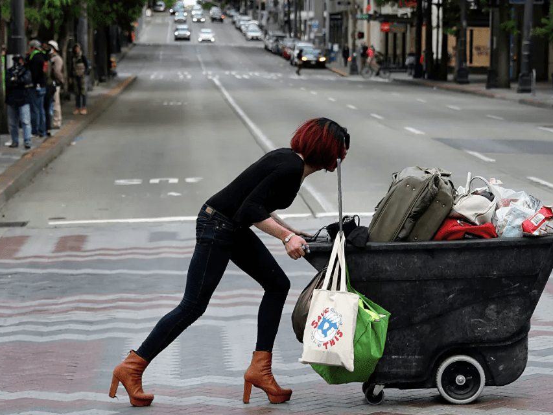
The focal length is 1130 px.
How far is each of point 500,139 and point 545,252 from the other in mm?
19093

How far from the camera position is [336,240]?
558cm

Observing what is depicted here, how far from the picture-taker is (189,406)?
6.11 metres

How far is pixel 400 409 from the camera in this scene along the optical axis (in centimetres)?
598

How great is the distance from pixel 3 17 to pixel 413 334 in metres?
30.2

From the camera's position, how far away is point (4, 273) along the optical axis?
10531 mm

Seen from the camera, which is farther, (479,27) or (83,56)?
(479,27)

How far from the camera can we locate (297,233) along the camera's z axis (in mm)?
6097

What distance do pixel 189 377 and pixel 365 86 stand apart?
48.9 metres

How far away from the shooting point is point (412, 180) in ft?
18.8

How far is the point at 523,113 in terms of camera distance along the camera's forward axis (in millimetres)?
34100

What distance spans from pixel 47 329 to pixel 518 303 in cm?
373

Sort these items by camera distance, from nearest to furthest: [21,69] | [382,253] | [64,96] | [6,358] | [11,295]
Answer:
1. [382,253]
2. [6,358]
3. [11,295]
4. [21,69]
5. [64,96]

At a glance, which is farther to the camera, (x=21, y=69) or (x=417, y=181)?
(x=21, y=69)

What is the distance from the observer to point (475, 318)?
588 centimetres

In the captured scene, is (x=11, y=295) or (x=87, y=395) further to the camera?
(x=11, y=295)

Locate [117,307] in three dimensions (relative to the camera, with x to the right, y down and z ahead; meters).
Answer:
(-1.26, 0.79, 8.98)

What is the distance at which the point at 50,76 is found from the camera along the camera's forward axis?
1042 inches

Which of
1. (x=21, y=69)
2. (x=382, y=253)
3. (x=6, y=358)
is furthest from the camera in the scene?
(x=21, y=69)

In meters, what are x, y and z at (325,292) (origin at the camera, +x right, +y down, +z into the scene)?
(0.24, 0.42, 5.57)

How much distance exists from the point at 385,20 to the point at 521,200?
72554mm

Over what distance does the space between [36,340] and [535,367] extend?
338 cm

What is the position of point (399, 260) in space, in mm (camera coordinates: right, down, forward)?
(624, 271, 5719)
